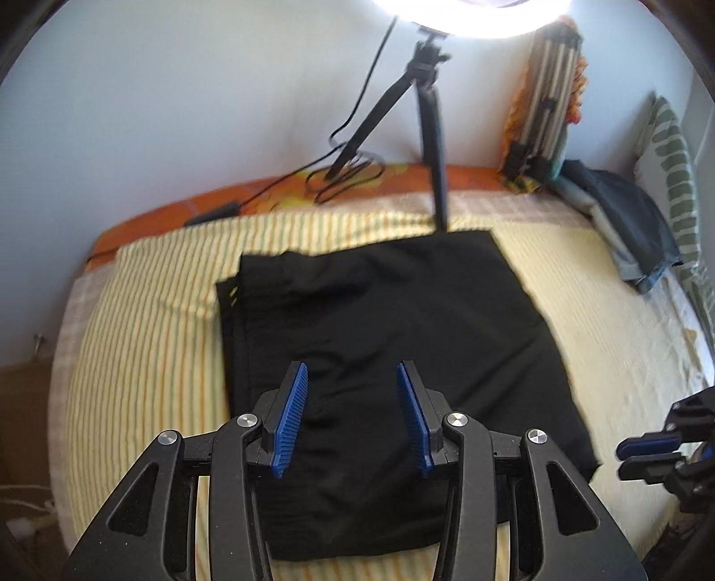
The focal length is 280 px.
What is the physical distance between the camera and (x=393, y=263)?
18.9cm

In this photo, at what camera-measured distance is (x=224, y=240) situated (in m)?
0.217

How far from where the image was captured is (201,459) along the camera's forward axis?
60mm

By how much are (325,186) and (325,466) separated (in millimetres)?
264

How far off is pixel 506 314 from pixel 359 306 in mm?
102

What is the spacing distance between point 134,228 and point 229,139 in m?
0.163

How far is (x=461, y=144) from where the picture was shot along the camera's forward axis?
30.7cm

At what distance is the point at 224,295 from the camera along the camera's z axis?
6.94 inches

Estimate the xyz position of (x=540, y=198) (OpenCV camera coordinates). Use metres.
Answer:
(0.275, -0.137, 0.302)

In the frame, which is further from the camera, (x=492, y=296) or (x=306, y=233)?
(x=306, y=233)

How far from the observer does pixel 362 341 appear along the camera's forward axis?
0.154 m

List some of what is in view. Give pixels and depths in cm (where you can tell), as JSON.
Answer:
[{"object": "black tripod", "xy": [429, 134], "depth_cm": 19.1}, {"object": "striped yellow bedspread", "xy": [148, 322], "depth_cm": 18.2}, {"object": "pillow", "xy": [670, 178]}]

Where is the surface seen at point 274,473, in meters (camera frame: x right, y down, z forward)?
(-0.020, 0.050, 0.062)

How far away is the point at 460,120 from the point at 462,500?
0.376 m

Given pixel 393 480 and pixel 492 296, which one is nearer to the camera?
pixel 393 480

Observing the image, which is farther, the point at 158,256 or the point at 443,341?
the point at 158,256

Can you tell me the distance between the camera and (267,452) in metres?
0.066

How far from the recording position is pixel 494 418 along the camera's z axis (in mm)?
123
